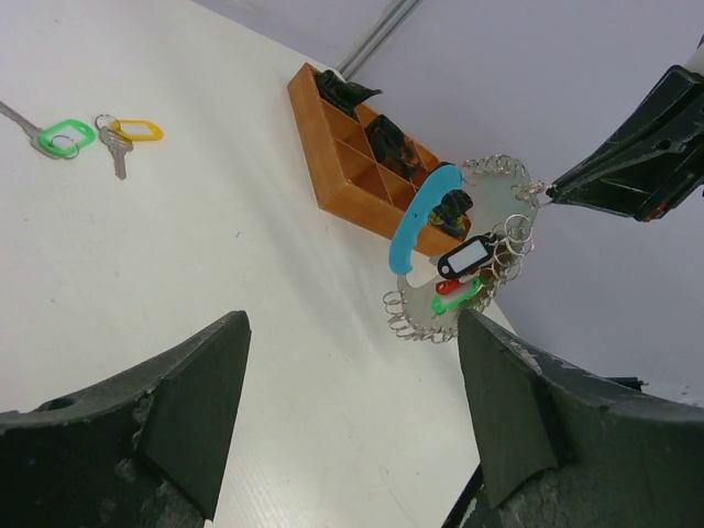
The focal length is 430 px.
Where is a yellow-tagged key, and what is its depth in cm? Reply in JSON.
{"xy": [133, 129], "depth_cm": 37.0}
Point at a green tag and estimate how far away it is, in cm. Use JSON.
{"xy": [62, 140], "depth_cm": 31.2}
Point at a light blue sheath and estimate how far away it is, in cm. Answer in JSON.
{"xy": [446, 178], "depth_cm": 39.9}
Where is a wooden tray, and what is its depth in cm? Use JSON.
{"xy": [338, 145], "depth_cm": 56.0}
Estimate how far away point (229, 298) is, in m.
0.34
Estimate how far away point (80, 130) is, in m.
0.33
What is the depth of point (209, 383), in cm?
10.8
